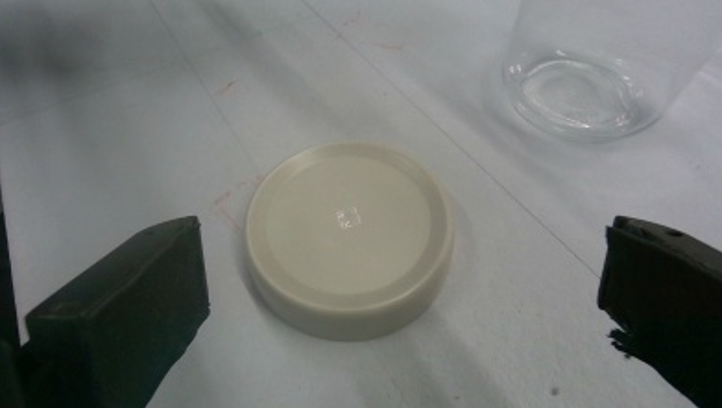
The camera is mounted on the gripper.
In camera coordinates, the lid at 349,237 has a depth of 6 in.
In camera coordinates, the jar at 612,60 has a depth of 9 in.
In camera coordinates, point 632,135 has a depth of 8 in.
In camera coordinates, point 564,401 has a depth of 5 in.
